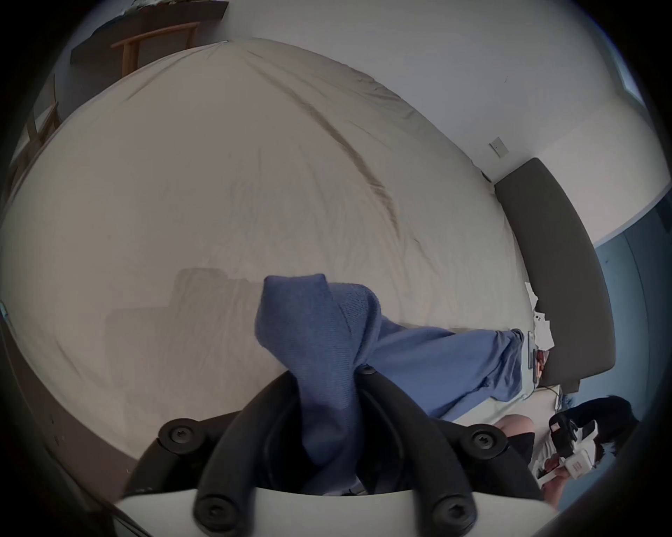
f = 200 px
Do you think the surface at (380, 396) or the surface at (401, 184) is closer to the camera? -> the surface at (380, 396)
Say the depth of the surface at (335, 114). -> around 39.0cm
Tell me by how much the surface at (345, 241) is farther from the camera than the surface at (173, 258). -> around 10.2cm
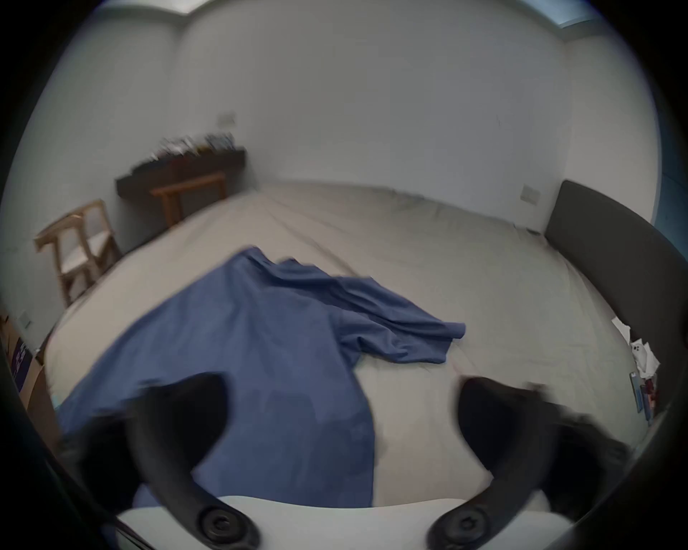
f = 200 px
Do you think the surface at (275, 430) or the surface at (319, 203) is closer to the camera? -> the surface at (275, 430)
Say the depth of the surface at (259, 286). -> around 30.0cm
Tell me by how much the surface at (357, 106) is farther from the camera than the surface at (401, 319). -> around 63.0cm
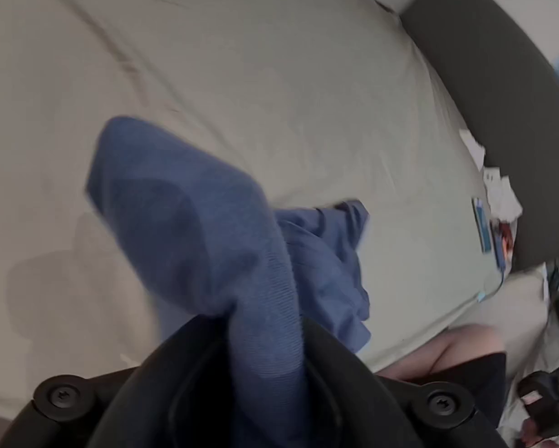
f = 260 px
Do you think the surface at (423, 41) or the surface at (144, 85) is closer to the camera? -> the surface at (144, 85)
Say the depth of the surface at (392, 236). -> around 40.6cm
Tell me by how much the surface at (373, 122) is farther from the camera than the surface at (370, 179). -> around 6.6cm
